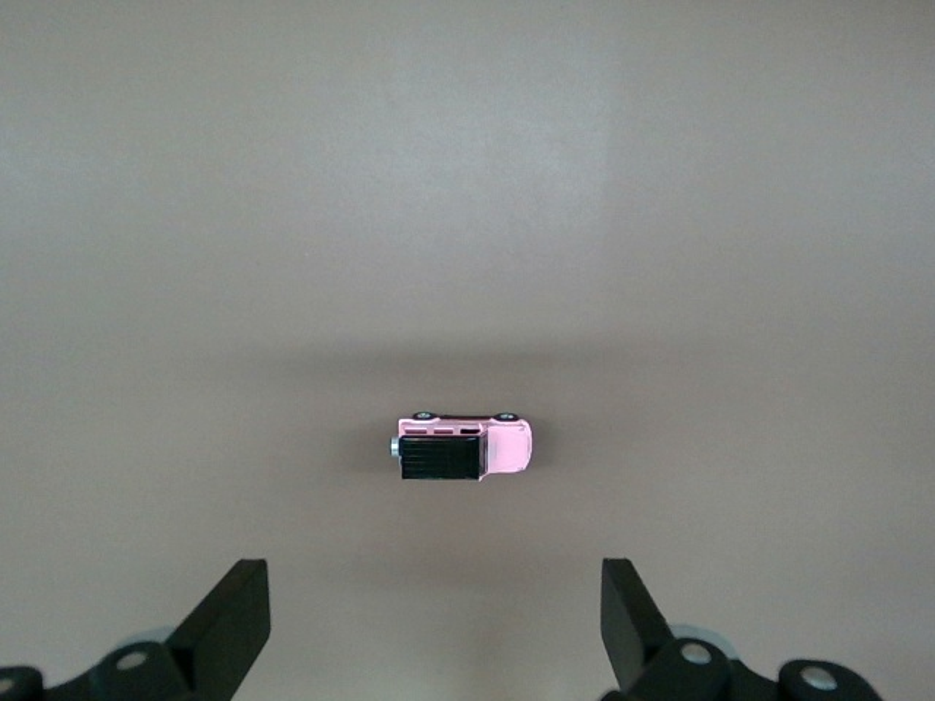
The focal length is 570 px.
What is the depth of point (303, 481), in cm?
55.4
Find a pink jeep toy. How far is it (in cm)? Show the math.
Location: (433, 446)
Edge pixels: (390, 445), (530, 447)
Size in pixels = sqrt((530 - 390)^2 + (447 - 445)^2) = 140 px
Physical size: about 12.7 cm
Depth = focal length * physical size / size in pixels = 570 * 12.7 / 140 = 51.7 cm
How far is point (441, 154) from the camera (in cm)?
49.0
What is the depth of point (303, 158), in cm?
49.0
